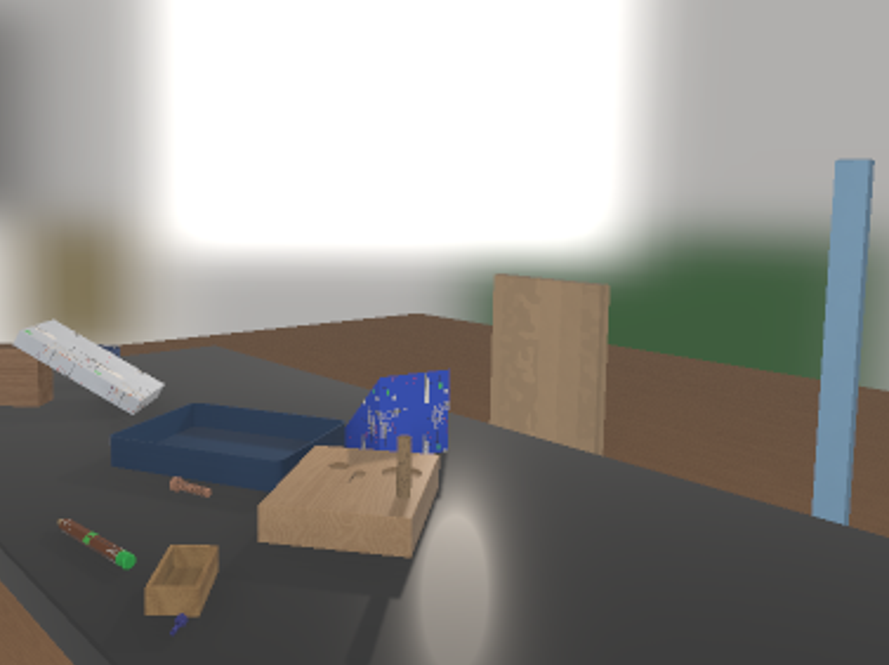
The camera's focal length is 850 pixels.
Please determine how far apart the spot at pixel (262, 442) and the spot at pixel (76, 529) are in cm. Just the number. 28
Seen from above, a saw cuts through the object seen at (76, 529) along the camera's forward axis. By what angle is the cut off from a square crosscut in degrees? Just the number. 39
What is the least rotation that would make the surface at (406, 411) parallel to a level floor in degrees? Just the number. 90
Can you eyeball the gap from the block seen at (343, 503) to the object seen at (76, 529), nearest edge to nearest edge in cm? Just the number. 9
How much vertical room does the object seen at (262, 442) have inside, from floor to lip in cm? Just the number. 3
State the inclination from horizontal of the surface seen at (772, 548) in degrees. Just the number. 0
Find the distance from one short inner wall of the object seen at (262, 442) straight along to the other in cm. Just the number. 19
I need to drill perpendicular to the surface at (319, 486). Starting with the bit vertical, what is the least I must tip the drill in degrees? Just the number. 0
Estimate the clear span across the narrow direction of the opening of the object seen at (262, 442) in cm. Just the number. 15
